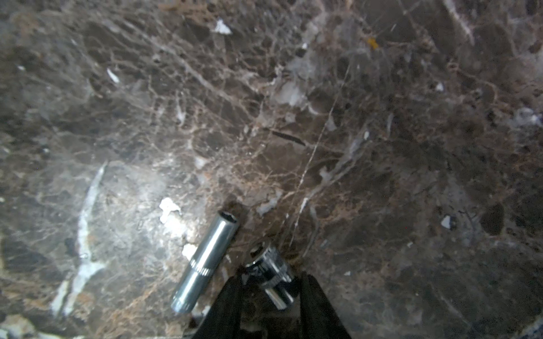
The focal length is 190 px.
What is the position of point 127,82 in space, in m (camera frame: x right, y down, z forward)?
(-0.062, -0.037, 0.083)

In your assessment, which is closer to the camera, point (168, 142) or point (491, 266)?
point (168, 142)

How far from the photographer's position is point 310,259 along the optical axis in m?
0.101

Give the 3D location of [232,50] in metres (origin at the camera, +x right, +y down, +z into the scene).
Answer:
(-0.016, -0.052, 0.086)

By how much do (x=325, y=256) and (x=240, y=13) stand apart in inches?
4.62

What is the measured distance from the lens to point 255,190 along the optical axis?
0.309 feet

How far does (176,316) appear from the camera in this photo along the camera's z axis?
97 mm

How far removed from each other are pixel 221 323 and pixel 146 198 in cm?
6.0

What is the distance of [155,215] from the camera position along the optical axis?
0.091 m

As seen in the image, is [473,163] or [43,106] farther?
[473,163]

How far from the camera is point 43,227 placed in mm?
86

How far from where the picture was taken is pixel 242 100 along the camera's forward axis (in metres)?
0.089

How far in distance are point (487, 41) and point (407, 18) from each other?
0.046m

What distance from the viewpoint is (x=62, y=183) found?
0.085 meters

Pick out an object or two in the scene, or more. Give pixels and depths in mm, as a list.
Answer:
- short chrome socket [270,264]: 90 mm
- long thin socket [206,264]: 87 mm

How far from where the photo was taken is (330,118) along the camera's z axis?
94 millimetres

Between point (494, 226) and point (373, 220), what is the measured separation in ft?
0.249

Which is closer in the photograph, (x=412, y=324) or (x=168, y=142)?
(x=168, y=142)
